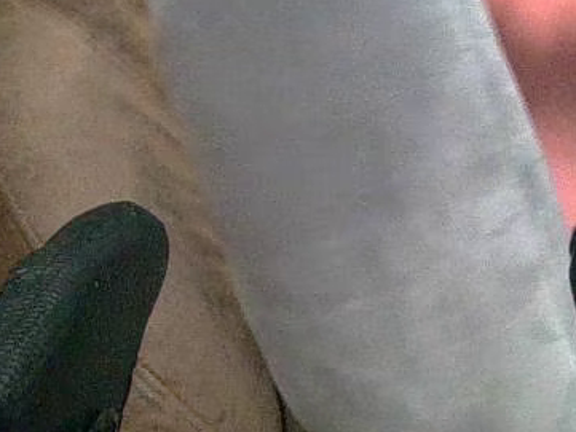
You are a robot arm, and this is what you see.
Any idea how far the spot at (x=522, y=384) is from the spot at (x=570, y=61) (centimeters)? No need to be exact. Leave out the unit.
24
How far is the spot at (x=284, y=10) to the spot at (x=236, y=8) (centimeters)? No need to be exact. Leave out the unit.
3
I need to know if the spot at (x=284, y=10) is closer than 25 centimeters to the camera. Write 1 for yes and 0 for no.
0
